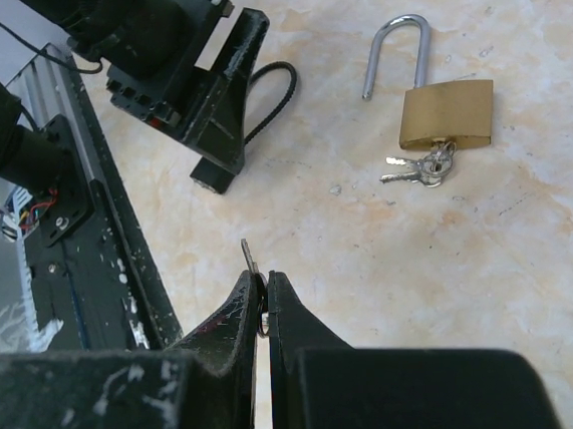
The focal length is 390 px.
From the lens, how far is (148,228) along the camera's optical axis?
372 mm

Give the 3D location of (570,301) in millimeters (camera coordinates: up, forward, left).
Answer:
(-46, 207, -150)

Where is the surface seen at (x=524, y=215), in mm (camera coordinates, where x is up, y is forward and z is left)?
(0, 234, -141)

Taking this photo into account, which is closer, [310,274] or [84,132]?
[310,274]

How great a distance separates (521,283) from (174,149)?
1.055ft

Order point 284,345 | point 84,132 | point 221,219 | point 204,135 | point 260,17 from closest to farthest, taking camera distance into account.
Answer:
point 284,345, point 260,17, point 204,135, point 221,219, point 84,132

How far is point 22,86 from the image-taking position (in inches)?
24.70

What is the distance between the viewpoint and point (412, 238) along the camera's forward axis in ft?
0.845

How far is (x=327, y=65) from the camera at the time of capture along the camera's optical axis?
35.0 cm

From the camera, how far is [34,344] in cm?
37.0

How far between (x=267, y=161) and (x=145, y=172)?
0.484 feet

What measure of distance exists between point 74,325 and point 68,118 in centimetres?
30.0

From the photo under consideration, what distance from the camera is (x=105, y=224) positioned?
1.314ft

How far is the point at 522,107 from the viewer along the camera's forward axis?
10.21 inches

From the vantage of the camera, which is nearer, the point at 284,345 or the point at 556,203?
the point at 284,345

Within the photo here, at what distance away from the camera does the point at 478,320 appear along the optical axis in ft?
0.729

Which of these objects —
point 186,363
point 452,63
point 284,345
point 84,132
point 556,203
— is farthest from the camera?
point 84,132

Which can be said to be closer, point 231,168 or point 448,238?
point 448,238

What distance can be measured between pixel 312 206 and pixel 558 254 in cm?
15.7

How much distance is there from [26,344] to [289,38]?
1.303ft

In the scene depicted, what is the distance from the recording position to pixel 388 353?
35mm

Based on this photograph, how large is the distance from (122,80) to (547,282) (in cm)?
29.1

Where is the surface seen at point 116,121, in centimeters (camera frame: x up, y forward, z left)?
(11.1, 46.8, 20.3)
